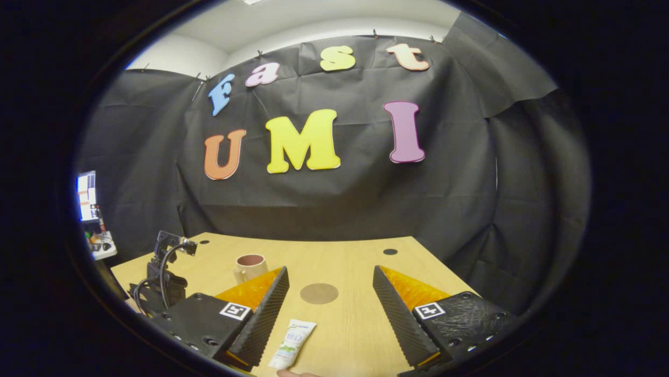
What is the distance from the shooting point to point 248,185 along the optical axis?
0.816m

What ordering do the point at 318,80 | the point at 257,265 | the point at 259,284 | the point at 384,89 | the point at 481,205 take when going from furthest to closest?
the point at 318,80 → the point at 384,89 → the point at 481,205 → the point at 257,265 → the point at 259,284

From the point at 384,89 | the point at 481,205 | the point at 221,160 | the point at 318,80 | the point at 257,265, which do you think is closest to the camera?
the point at 257,265

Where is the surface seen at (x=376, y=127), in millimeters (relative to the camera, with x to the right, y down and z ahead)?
(179, -293, 675)

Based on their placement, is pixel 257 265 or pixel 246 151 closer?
pixel 257 265

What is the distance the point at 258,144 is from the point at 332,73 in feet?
1.965

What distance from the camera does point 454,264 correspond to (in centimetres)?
61.2

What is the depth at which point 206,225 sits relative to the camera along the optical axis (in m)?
0.869

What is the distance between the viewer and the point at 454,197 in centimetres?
60.4

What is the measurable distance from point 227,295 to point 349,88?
924 millimetres

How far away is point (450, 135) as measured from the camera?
1.917 feet

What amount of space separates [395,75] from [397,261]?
0.944 meters

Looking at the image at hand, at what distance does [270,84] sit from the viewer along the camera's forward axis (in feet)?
2.614

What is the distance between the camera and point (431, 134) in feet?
1.996

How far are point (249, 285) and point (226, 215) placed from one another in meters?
0.921

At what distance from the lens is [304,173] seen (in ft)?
2.553

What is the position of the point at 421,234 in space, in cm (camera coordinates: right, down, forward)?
(38.9, 23.0, 67.6)

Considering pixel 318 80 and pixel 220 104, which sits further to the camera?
pixel 220 104

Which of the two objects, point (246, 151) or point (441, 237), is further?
point (246, 151)

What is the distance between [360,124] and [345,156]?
17.9cm

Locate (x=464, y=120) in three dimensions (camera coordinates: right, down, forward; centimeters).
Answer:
(58.6, -35.2, 55.0)

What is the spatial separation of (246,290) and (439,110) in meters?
0.867

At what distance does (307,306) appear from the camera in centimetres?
31.1
